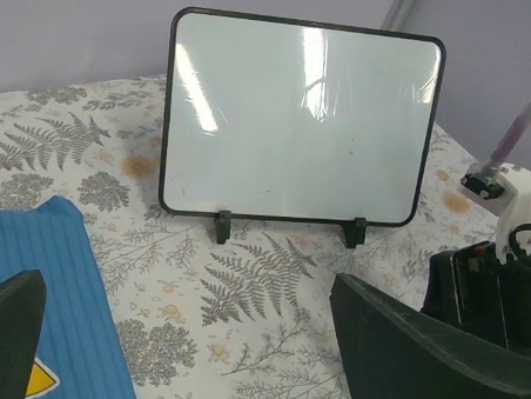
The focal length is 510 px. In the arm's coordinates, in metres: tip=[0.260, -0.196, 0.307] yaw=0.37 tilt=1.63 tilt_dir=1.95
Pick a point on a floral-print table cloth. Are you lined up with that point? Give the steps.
Floral-print table cloth: at (221, 307)
Where the gripper would land, going straight down: below the image
Offset right in the image ~ 0.077 m
Offset up in the image ~ 0.192 m
Image right, in the arm's axes = (cos(yaw), sin(yaw)) = (cos(0.37), sin(0.37)) = (0.932, 0.362)
Image up, in the arm's axes = (-sin(yaw), cos(yaw)) = (-0.362, 0.932)
Move = offset right * image right + offset up * image up = 0.077 * (0.932, 0.362) + 0.192 * (-0.362, 0.932) = (0.002, 0.207) m
Target = tip + move = (0.260, -0.196) + (0.002, 0.207) = (0.262, 0.011) m
Length of the move = sqrt(0.002**2 + 0.207**2) = 0.207 m
Lined up (within 0.02 m)? 0.207 >= 0.02, so no
